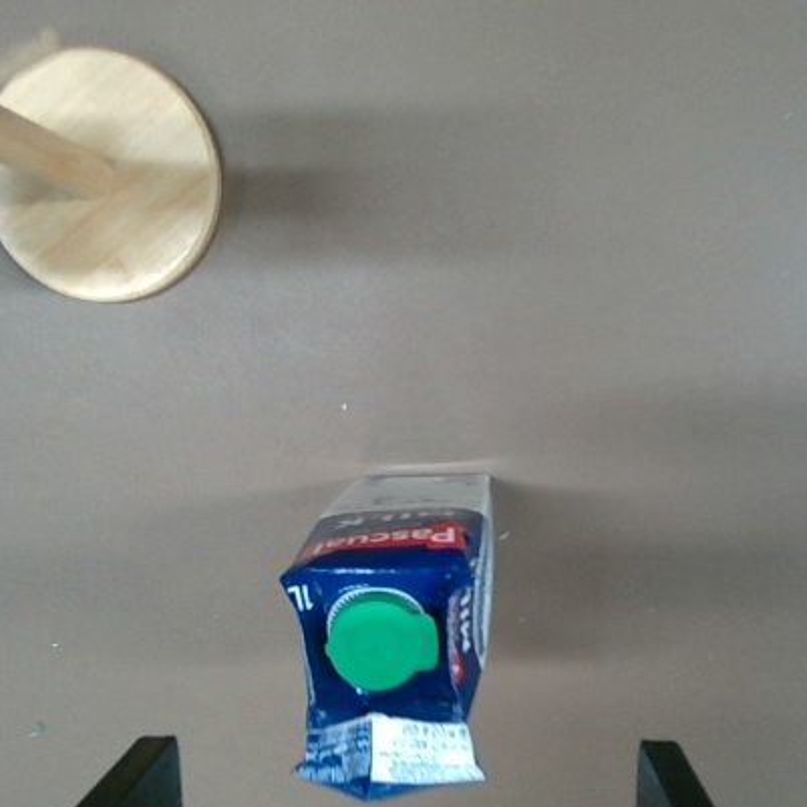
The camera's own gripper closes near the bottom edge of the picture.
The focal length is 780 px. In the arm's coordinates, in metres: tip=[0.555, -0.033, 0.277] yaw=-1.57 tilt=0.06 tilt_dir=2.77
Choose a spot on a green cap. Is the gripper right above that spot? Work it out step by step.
Green cap: at (381, 638)
Where the gripper would land: (431, 645)
Offset right in the image ≈ -0.016 m
Offset up in the image ≈ 0.003 m
Image right, in the arm's axes = (cos(yaw), sin(yaw)) = (cos(-1.57), sin(-1.57)) = (0.001, -1.000)
Image up, in the arm's axes = (-sin(yaw), cos(yaw)) = (1.000, 0.001)
Move = offset right · image right + offset up · image up = -0.016 · (0.001, -1.000) + 0.003 · (1.000, 0.001) = (0.003, 0.016) m
Goal = tip + move = (0.555, -0.033) + (0.003, 0.016) = (0.558, -0.017) m
Length of the move = √(0.003² + 0.016²) = 0.016 m
Lined up (within 0.02 m)? 0.016 < 0.02, so yes
